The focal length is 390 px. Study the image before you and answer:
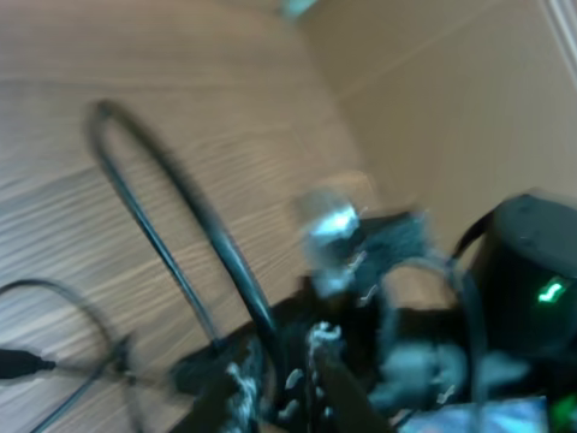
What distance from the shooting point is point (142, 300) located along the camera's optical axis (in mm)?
405

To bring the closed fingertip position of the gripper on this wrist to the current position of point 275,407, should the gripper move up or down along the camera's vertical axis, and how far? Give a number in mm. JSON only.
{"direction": "down", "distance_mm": 66}

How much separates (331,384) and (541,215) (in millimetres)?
169

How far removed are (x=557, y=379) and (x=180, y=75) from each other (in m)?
0.55

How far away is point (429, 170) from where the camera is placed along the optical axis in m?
0.84

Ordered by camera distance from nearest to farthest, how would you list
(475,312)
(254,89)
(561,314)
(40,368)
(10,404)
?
(561,314)
(475,312)
(10,404)
(40,368)
(254,89)

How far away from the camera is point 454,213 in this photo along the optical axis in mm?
836

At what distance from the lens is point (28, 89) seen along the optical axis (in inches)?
15.41

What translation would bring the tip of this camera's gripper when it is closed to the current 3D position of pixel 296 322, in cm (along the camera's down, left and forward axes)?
(2.2, -0.5, 11.0)

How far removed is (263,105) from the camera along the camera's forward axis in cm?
68.9

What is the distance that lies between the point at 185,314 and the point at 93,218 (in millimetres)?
142

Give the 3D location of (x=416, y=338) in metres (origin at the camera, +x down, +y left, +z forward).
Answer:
(0.066, -0.069, 0.209)

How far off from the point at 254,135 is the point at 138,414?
16.86 inches

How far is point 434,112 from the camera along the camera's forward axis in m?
0.81

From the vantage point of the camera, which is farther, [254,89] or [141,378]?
[254,89]

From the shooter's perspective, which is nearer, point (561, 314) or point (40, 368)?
point (561, 314)

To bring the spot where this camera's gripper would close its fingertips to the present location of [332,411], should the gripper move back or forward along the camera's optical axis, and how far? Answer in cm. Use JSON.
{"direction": "back", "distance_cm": 3.6}

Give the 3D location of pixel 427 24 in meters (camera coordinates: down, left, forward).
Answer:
(-0.382, -0.277, 0.772)

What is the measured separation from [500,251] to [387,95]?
73.2 cm

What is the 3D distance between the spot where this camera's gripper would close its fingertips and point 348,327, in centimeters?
12.1

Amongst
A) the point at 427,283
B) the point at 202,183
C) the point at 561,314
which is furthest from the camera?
the point at 427,283

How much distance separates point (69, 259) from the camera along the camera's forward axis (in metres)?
0.36

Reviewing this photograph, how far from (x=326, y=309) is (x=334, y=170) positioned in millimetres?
604

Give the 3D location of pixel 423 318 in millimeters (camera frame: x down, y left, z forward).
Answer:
(57, -76, 218)

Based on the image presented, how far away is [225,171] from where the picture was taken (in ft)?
1.84

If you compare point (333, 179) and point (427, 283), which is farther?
point (427, 283)

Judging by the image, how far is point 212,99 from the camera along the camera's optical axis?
59.3cm
